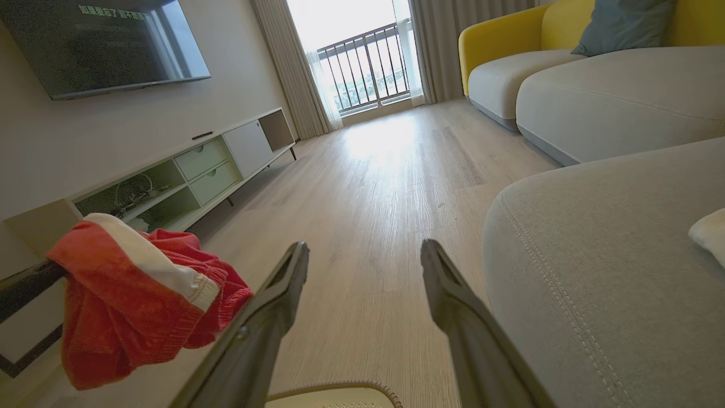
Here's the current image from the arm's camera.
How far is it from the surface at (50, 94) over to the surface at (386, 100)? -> 2.97 meters.
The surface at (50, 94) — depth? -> 1.14 meters.
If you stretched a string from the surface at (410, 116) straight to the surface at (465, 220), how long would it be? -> 2.15 meters.
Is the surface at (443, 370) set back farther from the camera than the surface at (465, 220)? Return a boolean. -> False
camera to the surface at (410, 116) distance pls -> 2.93 meters.
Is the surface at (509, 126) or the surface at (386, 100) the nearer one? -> The surface at (509, 126).
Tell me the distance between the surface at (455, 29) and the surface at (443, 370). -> 3.30 meters.
